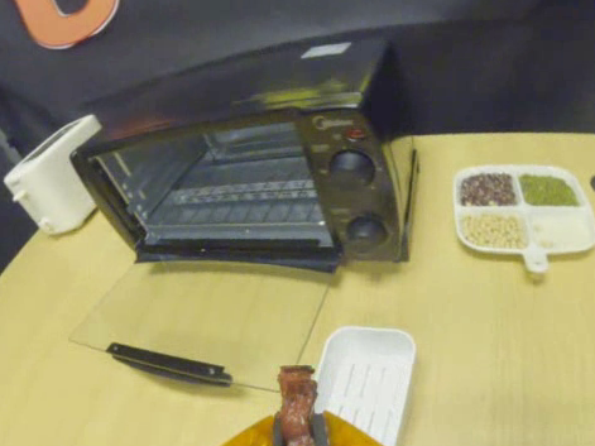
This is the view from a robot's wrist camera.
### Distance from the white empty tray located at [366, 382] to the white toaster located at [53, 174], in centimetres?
About 64.6 cm

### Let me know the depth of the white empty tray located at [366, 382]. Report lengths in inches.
About 11.8 in

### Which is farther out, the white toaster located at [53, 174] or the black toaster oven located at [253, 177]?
The white toaster

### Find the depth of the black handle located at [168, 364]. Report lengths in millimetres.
About 338 mm

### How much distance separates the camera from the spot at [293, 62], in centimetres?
About 44.3 cm

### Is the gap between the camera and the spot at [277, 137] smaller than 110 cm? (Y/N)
Y

